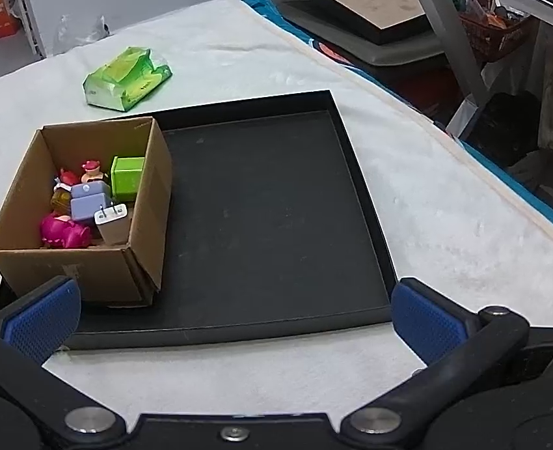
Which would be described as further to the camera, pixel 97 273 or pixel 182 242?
pixel 182 242

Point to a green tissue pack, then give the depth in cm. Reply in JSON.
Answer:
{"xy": [127, 78], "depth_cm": 74.5}

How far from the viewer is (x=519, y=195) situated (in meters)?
0.550

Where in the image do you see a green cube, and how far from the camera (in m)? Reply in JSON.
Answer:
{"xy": [127, 174], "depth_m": 0.528}

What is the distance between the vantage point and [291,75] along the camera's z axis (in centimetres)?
76.7

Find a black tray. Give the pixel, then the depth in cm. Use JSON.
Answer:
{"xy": [286, 203], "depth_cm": 56.8}

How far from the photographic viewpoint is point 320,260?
1.685 ft

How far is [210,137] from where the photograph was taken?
0.657 metres

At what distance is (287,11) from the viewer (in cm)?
100.9

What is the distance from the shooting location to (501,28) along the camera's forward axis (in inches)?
31.07

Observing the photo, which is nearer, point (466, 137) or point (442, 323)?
point (442, 323)

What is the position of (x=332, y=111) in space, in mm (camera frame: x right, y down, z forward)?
(79, -156, 658)

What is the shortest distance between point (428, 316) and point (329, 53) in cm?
76.1

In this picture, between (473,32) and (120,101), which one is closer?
(120,101)

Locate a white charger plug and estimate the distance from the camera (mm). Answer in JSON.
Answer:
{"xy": [112, 219], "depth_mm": 492}

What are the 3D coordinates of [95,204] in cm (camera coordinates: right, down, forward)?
(-19.8, -1.9, 50.6)

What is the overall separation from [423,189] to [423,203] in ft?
0.079

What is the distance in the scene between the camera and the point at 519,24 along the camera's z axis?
79.2 cm

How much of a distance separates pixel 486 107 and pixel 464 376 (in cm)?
101.0

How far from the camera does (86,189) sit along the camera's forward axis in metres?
0.514

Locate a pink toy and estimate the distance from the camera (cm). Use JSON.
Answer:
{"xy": [65, 232], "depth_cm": 50.1}

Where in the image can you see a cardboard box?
(65, 265)

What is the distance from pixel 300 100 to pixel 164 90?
245 mm
